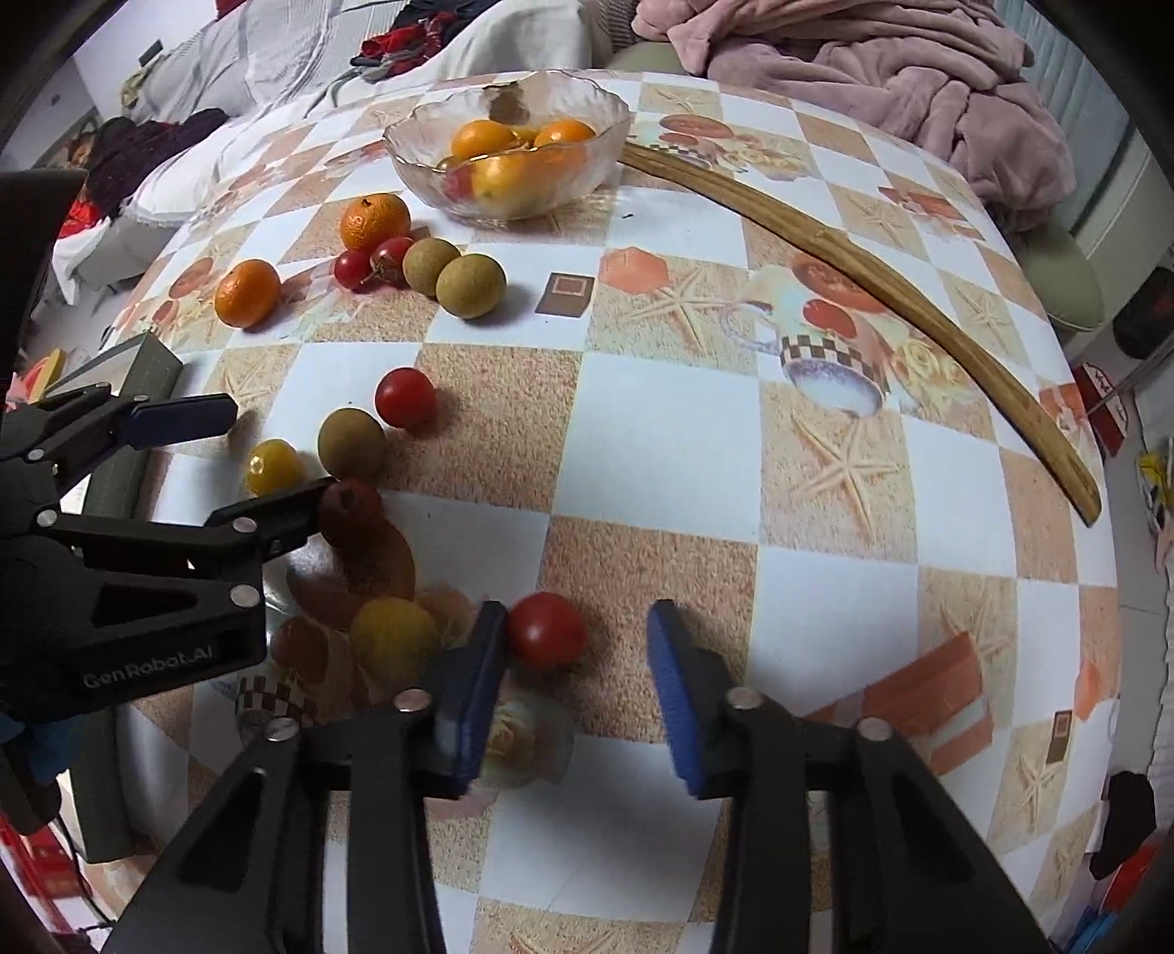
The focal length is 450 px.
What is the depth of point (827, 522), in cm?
13.5
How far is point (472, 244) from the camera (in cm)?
18.9
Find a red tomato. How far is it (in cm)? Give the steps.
Location: (544, 627)
Opposite edges: (537, 592), (555, 668)
Apparent span = √((555 − 537)² + (668 − 592)²) = 78 px
Real span ≈ 2.1 cm
Distance from the camera = focal length × real span / apparent span = 450 × 2.1 / 78 = 12.1 cm
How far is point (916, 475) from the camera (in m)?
0.138
